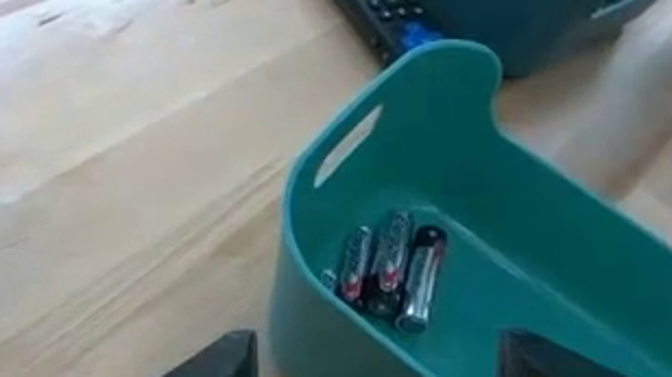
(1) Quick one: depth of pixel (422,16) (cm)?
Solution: 39.9 centimetres
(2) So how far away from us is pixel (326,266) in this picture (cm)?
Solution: 29.2 centimetres
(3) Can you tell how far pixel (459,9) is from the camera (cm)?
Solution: 39.0 centimetres
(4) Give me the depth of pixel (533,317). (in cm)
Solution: 30.9 centimetres
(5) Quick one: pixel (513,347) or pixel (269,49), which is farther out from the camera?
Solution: pixel (269,49)
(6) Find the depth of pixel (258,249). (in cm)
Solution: 29.3 centimetres
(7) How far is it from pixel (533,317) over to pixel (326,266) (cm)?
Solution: 9.5 centimetres
